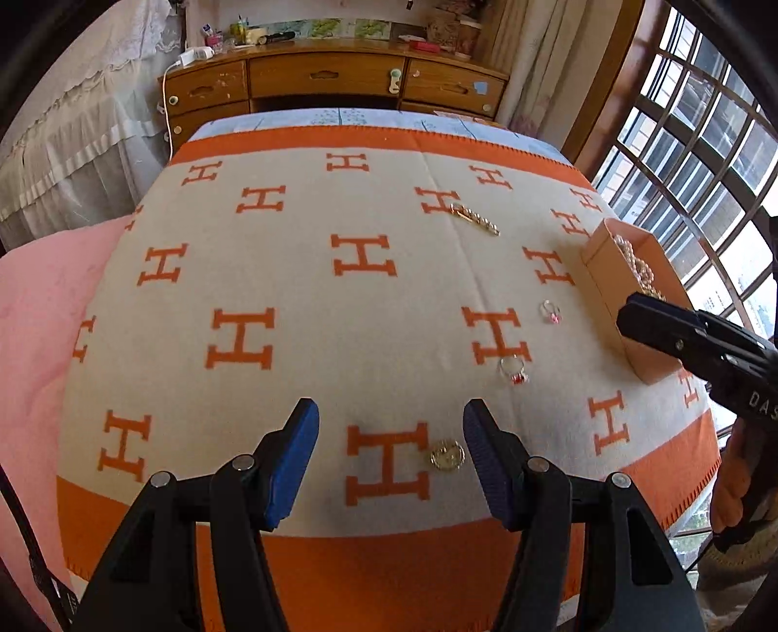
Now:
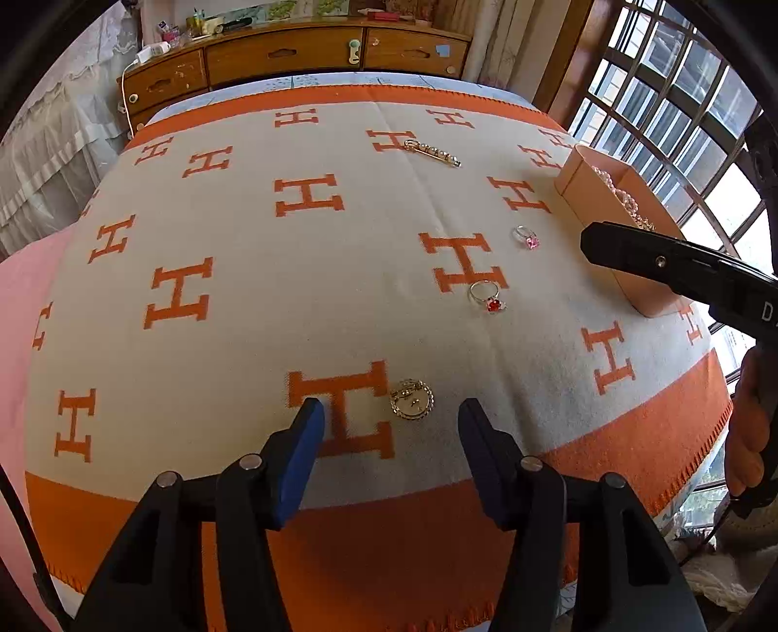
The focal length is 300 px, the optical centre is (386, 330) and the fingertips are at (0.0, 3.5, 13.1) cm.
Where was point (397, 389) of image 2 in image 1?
[436, 446]
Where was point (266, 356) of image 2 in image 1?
[327, 410]
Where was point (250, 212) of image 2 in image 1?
[308, 266]
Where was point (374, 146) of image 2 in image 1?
[422, 206]
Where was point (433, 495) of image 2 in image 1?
[457, 530]
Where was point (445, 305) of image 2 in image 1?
[479, 376]
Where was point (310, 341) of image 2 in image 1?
[367, 401]
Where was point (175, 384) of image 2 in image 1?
[240, 425]
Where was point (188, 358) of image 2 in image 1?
[254, 403]
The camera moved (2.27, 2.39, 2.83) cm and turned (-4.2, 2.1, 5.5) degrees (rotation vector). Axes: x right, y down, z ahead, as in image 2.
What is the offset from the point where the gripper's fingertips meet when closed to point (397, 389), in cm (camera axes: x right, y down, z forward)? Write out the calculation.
In image 1: (436, 446)
Lens distortion: too large to triangulate
Depth: about 13.5 cm
Right of the camera = (x - centre x) * depth / focal length = (397 - 386) * 13.5 / 300 = 0.5 cm
Down from the camera = (y - centre y) * depth / focal length = (389 - 330) * 13.5 / 300 = 2.7 cm
Offset = (right, down, depth) - fingertips = (0.5, 2.7, 13.5) - (0.0, 3.5, 13.1) = (0.5, -0.8, 0.4) cm
Between the fingers? maybe
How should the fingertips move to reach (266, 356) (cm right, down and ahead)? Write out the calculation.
In image 1: (327, 410)
Lens distortion: too large to triangulate
Depth: about 13.5 cm
Right of the camera: about -5.8 cm
Down from the camera: about 1.3 cm
Offset = (right, down, depth) - fingertips = (-5.8, 1.3, 13.5) - (0.0, 3.5, 13.1) = (-5.8, -2.2, 0.4) cm
Between the fingers? no
